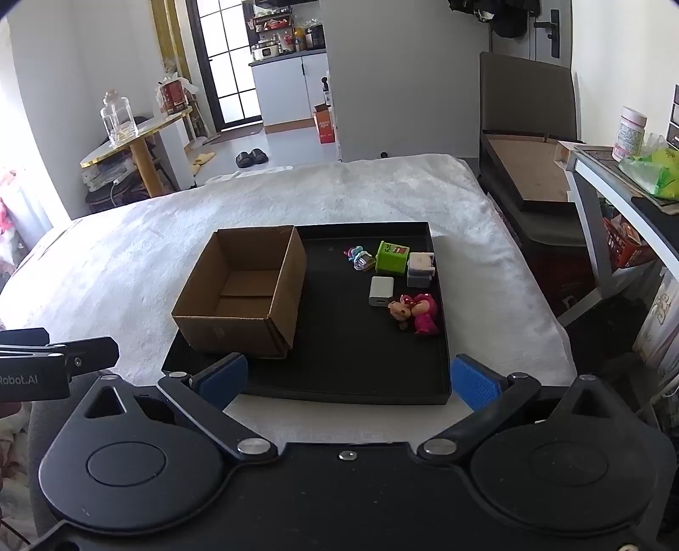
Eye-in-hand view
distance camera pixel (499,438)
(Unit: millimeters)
That's 56 mm.
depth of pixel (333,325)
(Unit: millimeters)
It's 458 mm away.
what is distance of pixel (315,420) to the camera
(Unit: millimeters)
About 354 mm from the camera.
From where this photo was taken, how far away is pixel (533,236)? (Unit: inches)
The depth is 22.8 in.
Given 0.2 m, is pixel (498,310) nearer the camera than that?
No
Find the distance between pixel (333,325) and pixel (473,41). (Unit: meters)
1.661 m
